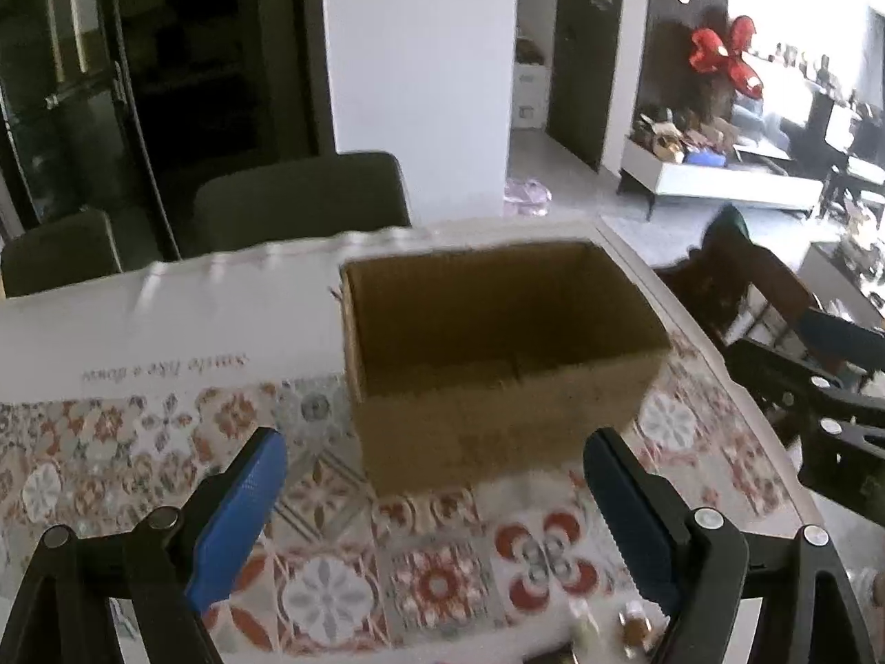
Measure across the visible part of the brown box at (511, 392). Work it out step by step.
Real span: about 19.3 cm
Edges: (495, 248), (520, 470)
Span in pixels = sqrt((520 - 495)^2 + (470 - 248)^2) = 223 px
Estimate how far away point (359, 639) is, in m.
0.25
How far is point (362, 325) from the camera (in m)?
0.39
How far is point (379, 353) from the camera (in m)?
0.42
